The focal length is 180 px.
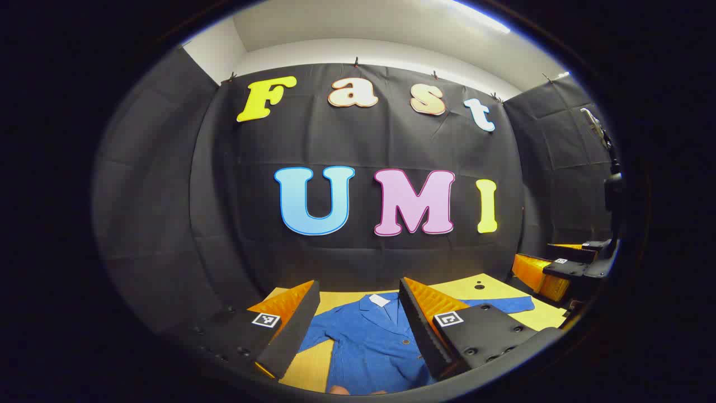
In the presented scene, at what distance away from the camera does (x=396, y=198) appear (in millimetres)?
708

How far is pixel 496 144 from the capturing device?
700 mm

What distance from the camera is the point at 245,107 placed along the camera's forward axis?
655 mm

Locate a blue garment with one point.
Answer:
(369,347)

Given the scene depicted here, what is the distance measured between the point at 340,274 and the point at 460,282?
62.7cm

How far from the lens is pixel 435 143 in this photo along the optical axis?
27.48 inches

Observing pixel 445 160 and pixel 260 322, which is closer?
pixel 260 322

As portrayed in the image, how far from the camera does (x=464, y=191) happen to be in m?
0.72

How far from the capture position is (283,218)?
2.291 ft

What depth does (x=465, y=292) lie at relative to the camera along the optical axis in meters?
0.63

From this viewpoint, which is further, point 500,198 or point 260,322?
point 500,198

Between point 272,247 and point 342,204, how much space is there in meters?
0.38

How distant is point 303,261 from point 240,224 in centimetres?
35.0

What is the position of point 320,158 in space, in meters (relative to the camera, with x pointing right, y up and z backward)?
(-0.147, 0.220, -0.699)

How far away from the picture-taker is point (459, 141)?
696mm

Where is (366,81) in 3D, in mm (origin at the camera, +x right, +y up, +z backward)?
(50, 710, -697)

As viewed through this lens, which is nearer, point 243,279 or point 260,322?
point 260,322

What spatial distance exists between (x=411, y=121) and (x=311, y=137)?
450mm
